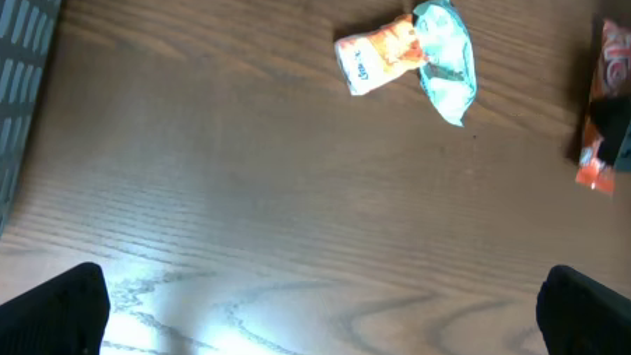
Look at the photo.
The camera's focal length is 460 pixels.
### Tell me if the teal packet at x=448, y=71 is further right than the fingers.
yep

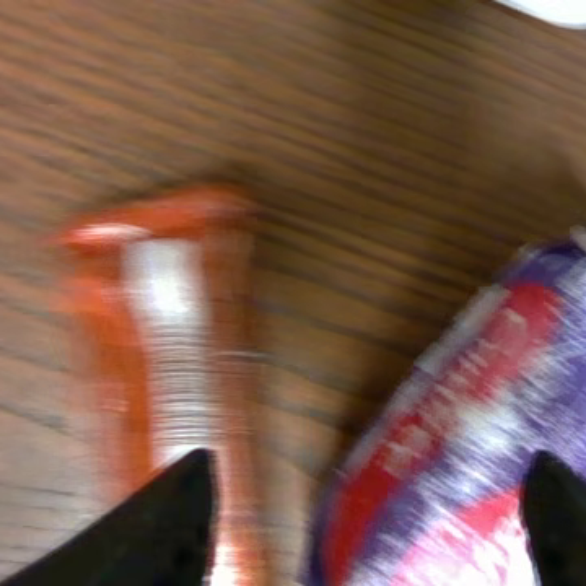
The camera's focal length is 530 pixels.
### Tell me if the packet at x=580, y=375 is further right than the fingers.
yep

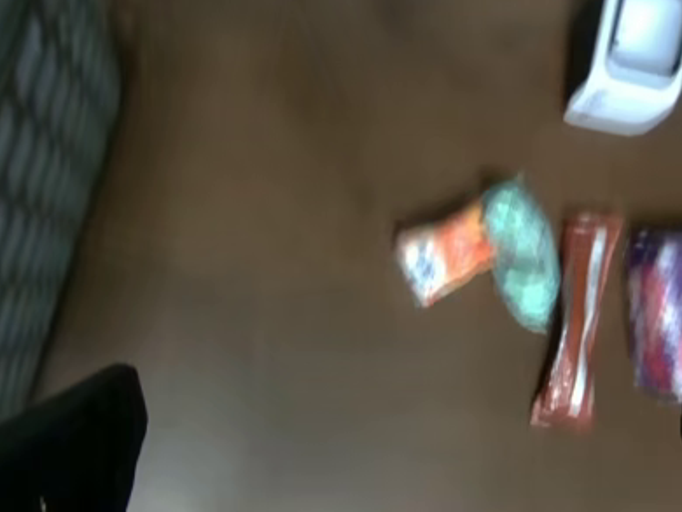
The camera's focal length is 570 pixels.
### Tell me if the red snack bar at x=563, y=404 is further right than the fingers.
yep

